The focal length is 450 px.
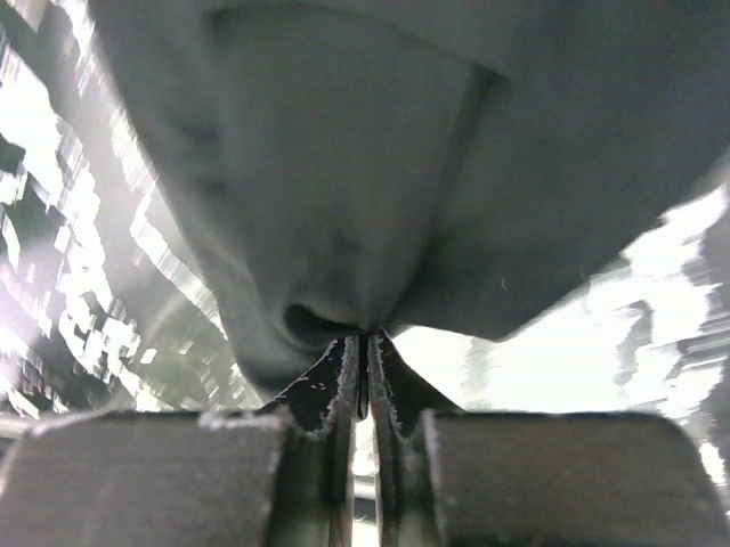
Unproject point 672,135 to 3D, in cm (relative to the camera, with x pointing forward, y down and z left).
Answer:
(9.2, -3.0, -6.3)

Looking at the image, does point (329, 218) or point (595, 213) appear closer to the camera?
point (595, 213)

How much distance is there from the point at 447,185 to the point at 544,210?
2.4 centimetres

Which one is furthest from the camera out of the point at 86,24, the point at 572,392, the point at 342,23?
the point at 572,392

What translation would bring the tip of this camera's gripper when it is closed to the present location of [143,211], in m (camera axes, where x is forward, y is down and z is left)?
(0.002, -0.042, 0.075)

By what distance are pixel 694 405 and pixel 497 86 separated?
0.107 metres

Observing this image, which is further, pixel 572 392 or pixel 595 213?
pixel 572 392

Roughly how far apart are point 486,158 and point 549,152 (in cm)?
1.4

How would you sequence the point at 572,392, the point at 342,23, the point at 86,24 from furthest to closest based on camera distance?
the point at 572,392, the point at 86,24, the point at 342,23

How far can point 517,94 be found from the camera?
0.317 feet

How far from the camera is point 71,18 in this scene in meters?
0.118

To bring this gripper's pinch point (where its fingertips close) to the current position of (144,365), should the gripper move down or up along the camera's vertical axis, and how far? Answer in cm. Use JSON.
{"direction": "down", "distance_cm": 2.2}

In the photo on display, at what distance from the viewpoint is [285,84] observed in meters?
0.108

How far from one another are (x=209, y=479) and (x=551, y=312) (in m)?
0.109

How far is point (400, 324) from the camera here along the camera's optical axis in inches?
5.62

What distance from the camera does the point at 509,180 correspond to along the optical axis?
4.23 inches

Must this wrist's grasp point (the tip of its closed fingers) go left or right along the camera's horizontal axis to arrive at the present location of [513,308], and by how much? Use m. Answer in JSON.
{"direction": "right", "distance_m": 0.043}

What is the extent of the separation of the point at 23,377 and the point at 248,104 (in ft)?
0.811

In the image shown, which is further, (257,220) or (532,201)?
(257,220)

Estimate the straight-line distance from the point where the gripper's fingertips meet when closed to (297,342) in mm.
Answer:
23

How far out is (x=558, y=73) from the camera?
0.302 ft

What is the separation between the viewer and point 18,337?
23.3cm

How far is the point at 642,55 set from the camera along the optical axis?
0.282ft

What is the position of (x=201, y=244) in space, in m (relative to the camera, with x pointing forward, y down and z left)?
(0.147, -0.011, 0.056)

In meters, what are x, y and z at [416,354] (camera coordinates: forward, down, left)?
(0.113, 0.019, -0.012)

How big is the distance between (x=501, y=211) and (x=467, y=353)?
0.168ft

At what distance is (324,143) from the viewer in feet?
0.374
